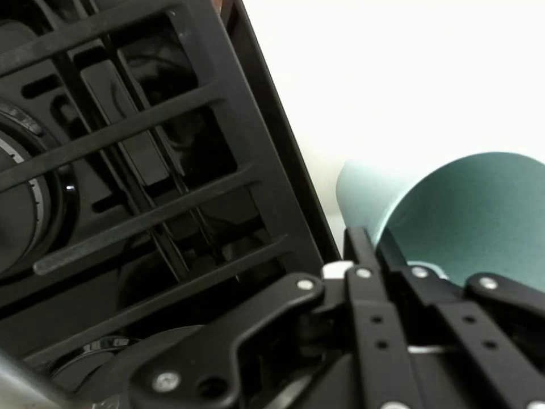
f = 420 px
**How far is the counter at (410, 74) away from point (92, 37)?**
Just about 20.2 centimetres.

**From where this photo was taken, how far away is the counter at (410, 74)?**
Around 29.0 centimetres.

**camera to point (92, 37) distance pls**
Around 22.0 centimetres.

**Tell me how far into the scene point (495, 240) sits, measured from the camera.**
Roughly 19.3 centimetres from the viewpoint.

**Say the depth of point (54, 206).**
The camera is 28.3 centimetres from point (54, 206).

